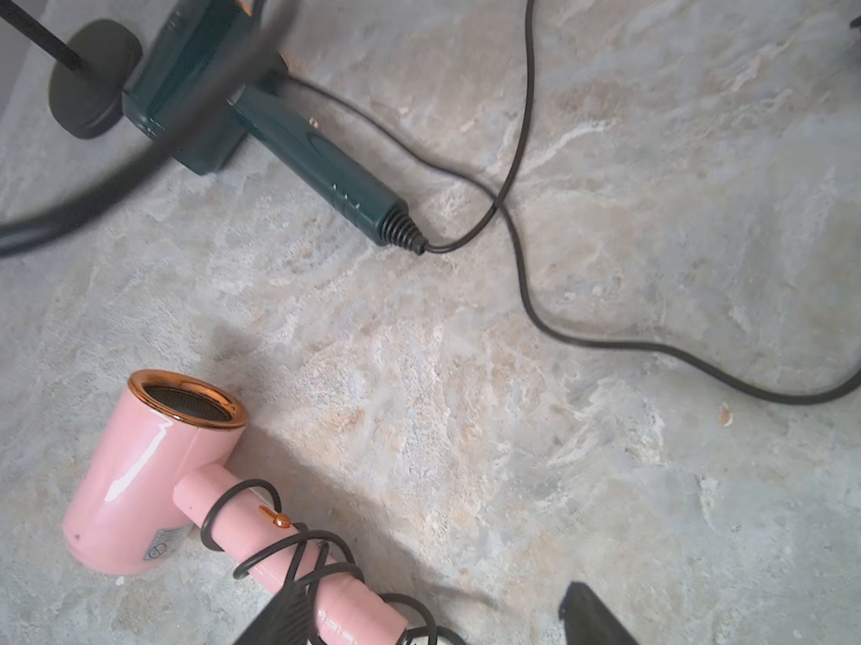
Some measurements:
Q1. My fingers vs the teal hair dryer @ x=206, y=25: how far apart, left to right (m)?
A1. left: 0.164 meters

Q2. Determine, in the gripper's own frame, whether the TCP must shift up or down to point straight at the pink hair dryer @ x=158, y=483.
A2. down

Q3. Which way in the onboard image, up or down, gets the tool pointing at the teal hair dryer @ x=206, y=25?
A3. up

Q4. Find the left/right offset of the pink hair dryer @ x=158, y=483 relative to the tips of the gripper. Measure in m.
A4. left: 0.173 meters

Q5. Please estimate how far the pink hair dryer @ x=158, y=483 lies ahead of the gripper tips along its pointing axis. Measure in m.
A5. 0.132 meters

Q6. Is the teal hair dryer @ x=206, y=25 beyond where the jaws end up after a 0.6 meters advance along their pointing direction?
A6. no

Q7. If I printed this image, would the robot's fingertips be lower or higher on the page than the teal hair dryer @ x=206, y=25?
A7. lower

